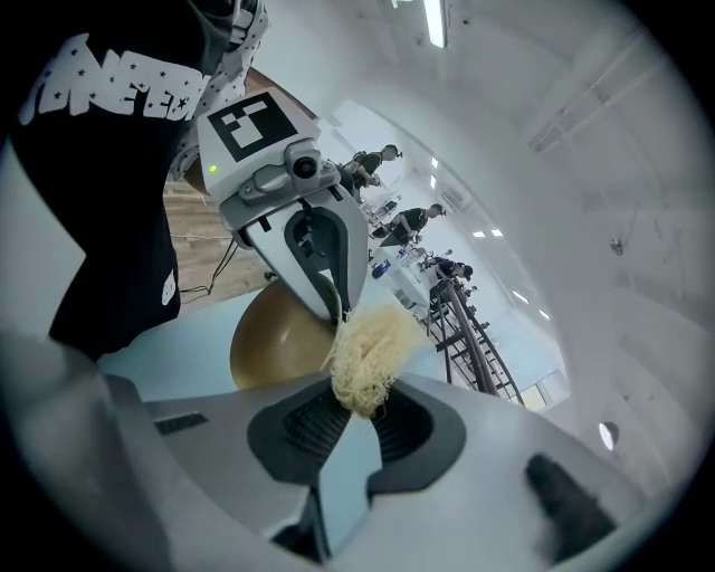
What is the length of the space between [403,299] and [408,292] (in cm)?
10.8

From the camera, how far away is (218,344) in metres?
0.30

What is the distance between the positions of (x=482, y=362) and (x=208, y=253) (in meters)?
2.24

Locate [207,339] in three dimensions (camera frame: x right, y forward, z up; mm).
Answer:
(-340, 290, -115)

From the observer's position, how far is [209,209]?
1.45m

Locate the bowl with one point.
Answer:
(274, 341)

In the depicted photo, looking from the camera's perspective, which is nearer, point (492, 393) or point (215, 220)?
point (492, 393)

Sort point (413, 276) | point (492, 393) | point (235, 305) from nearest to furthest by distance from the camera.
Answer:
point (235, 305)
point (492, 393)
point (413, 276)

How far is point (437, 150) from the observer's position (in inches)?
81.05

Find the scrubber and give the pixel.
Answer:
(366, 352)

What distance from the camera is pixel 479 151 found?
1809 mm

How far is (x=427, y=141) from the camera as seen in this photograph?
205.5cm

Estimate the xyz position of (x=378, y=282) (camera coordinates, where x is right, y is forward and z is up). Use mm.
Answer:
(112, 1079, 32)

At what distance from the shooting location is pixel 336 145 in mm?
3146

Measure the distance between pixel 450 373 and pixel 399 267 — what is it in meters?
1.16

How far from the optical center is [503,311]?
521.9 cm

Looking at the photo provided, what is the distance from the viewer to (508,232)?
2063 millimetres

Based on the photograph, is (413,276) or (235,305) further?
(413,276)

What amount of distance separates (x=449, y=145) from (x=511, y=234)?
65.22 inches
